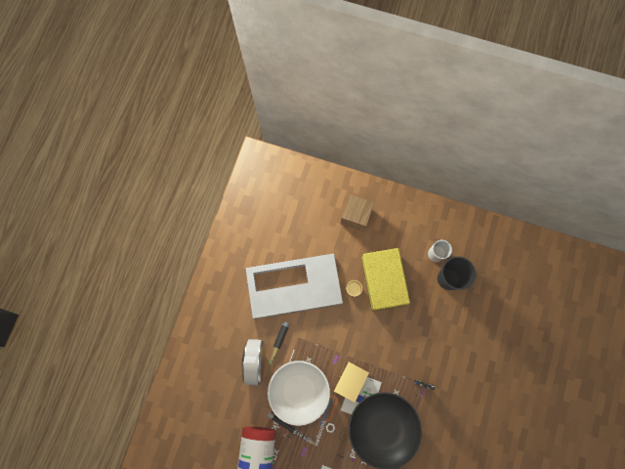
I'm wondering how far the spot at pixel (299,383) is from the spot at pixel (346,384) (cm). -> About 9.6 centimeters
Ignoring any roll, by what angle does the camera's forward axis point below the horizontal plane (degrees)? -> About 77 degrees
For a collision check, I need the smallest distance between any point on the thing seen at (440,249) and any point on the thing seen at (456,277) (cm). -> About 0.8 centimeters
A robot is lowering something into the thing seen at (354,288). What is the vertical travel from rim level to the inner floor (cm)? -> About 1.5 centimeters
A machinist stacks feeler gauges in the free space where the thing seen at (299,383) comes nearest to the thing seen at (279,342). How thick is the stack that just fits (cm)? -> About 3.0 centimeters
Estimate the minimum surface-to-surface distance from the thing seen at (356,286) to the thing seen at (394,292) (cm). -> About 1.2 centimeters
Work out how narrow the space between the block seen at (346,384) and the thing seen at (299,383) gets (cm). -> About 1.0 centimeters
